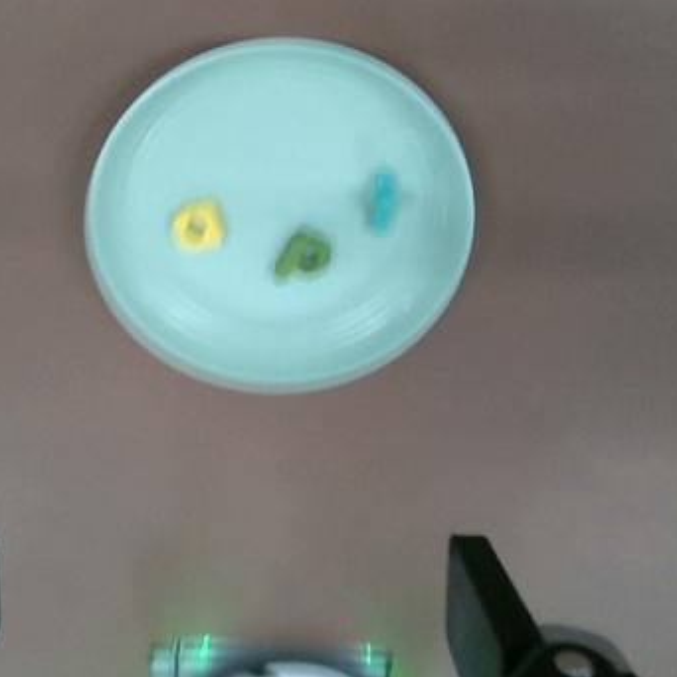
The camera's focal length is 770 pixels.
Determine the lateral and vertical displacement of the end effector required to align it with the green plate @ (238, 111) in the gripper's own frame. 0.8 centimetres to the left; 11.4 centimetres up
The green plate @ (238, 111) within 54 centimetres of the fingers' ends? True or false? True
